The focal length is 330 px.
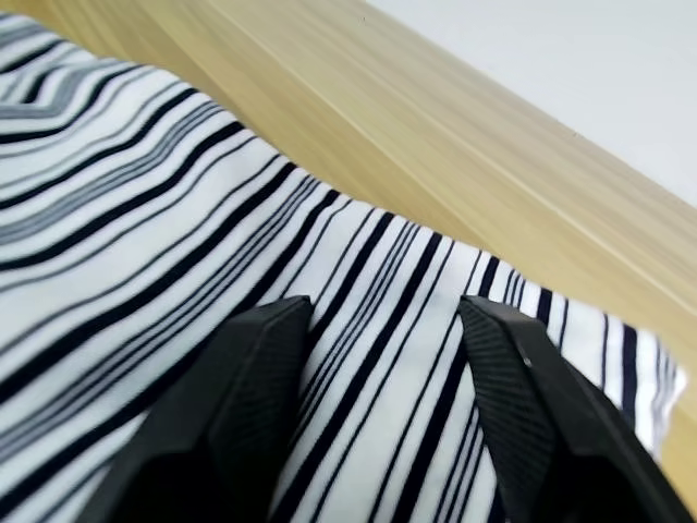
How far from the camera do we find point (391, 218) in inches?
5.08

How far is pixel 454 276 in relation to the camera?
11.8 cm

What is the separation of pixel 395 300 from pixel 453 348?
2.3cm

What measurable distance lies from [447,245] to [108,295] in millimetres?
108

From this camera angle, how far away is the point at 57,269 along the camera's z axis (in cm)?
8.4

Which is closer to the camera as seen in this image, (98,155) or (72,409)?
(72,409)

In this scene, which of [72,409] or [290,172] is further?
[290,172]

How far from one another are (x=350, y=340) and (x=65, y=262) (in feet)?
0.257

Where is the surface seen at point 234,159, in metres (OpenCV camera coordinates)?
(-0.045, -0.045, 0.123)

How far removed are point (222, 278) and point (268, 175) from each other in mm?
48

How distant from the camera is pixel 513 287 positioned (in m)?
0.121

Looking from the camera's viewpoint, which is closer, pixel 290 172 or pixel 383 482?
pixel 383 482

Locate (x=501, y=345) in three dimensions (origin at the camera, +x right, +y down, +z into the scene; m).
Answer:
(0.032, 0.014, 0.072)

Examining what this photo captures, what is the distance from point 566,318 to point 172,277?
12.8cm

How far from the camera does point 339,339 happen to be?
97 millimetres

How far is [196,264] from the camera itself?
0.098m

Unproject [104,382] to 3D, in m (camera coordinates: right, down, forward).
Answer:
(-0.057, 0.023, 0.075)

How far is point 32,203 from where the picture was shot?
93 millimetres

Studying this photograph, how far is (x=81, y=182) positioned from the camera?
0.102 m

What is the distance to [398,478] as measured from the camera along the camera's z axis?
77mm

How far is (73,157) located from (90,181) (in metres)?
0.013
